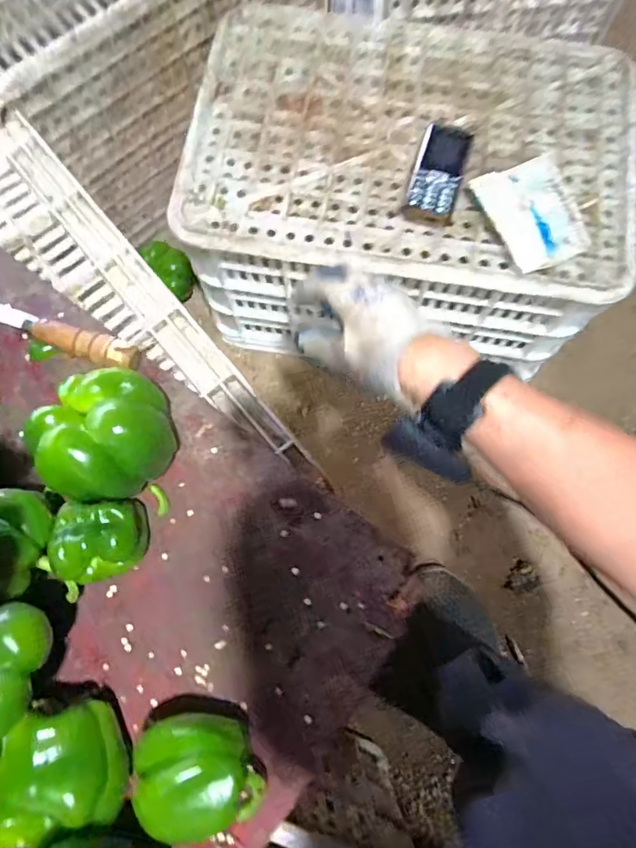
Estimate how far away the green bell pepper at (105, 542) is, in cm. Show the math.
Edge pixels: (47, 542), (150, 542)
True size ≈ 7.5 cm
Size in the image = 150 − 47 = 103 px
Focal length ≈ 500 px
Distance from the camera = focal length × true size / size in the image = 500 × 7.5 / 103 = 36.4 cm
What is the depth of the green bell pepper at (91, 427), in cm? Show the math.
Edge pixels: (22, 437), (178, 437)
True size ≈ 11.6 cm
Size in the image = 178 − 22 = 156 px
Distance from the camera = focal length × true size / size in the image = 500 × 11.6 / 156 = 37.2 cm
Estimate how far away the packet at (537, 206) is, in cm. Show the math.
Edge pixels: (507, 168), (556, 266)
True size ≈ 11.7 cm
Size in the image = √((556 − 507)² + (266 − 168)²) = 110 px
Distance from the camera = focal length × true size / size in the image = 500 × 11.7 / 110 = 53.2 cm
